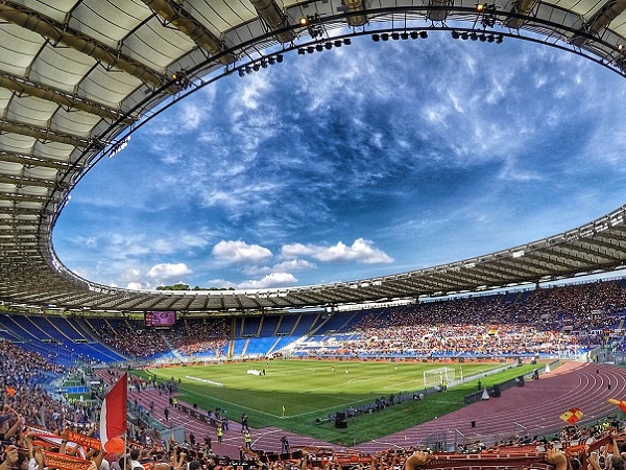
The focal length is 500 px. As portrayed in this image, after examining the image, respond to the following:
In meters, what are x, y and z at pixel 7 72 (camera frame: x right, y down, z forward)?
(-8.13, -4.34, 14.09)

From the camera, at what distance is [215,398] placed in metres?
37.5

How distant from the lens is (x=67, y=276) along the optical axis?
41.4 m

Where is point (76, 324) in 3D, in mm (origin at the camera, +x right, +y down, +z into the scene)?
(-29643, 11271, 65812)

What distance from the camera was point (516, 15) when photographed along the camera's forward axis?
13.9m

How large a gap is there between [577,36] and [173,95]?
1294 centimetres

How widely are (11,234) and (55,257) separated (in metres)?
5.64

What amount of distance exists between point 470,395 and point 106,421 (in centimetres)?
2566

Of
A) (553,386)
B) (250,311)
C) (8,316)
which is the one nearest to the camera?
(553,386)

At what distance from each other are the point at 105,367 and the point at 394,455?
4517 cm

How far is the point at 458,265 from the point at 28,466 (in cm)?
4372

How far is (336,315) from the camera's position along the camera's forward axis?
7305 centimetres

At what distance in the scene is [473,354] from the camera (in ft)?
151

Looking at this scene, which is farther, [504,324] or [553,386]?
[504,324]

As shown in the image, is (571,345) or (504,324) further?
(504,324)

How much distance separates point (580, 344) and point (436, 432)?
23.8 m

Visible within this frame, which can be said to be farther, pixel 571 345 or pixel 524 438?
pixel 571 345

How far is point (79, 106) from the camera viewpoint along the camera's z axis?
1613 cm

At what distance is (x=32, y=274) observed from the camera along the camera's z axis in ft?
132

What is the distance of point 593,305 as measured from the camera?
153 feet

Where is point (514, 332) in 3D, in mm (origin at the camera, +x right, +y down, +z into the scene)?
(19907, 9622, 48386)

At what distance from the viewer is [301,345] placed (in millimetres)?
67200

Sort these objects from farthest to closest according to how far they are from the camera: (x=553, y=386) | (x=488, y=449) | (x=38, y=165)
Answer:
(x=553, y=386) → (x=38, y=165) → (x=488, y=449)
